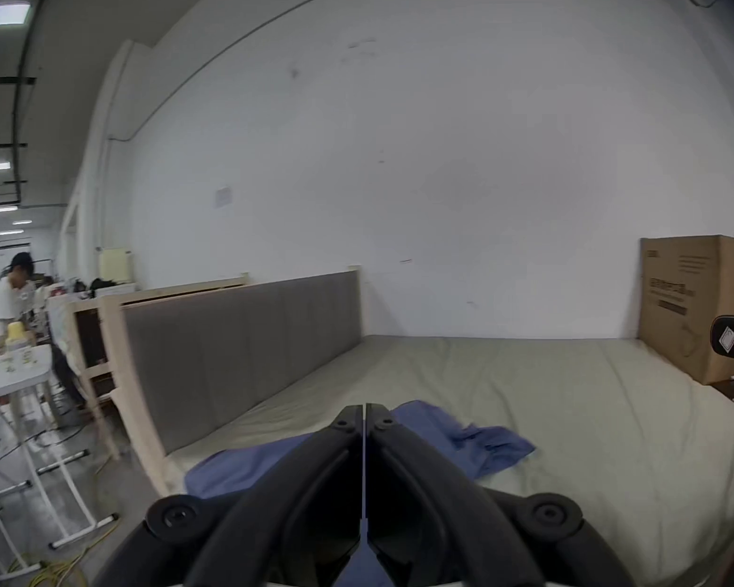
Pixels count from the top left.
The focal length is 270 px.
distant one of the spot at (238,268), the spot at (162,260) - The spot at (162,260).
camera range to the spot at (545,185) - 1.04 m.
the spot at (351,283) distance from viewpoint - 1.35 m.
